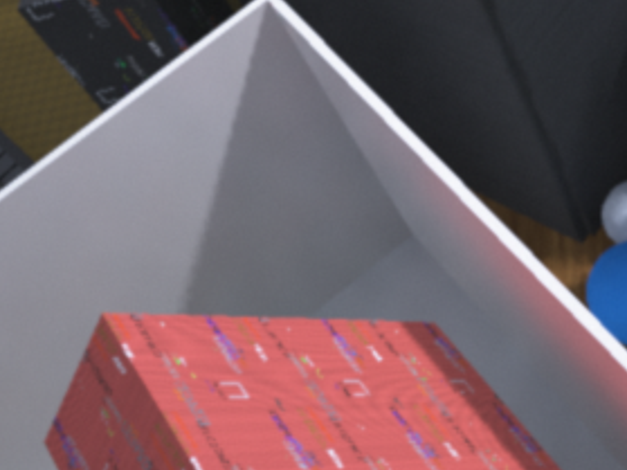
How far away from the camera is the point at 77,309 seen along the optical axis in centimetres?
69.9

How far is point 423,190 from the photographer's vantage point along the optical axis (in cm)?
61.2

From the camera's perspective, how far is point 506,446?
0.520 m

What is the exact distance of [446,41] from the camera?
2.131 ft

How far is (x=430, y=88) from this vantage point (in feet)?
2.344

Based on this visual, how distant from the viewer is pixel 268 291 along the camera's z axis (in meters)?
0.765
